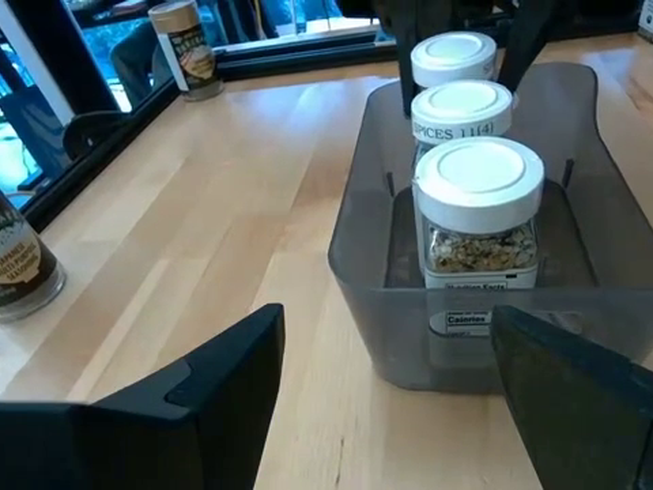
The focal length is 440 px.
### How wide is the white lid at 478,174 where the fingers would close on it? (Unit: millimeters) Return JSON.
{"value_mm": 43}

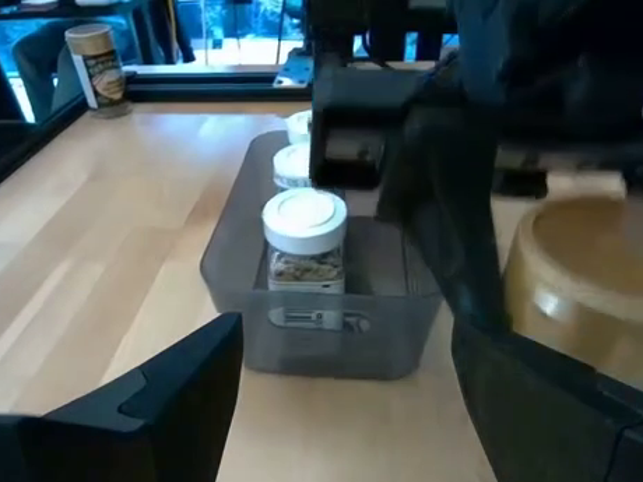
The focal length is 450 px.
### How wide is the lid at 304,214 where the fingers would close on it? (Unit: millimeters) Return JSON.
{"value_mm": 42}

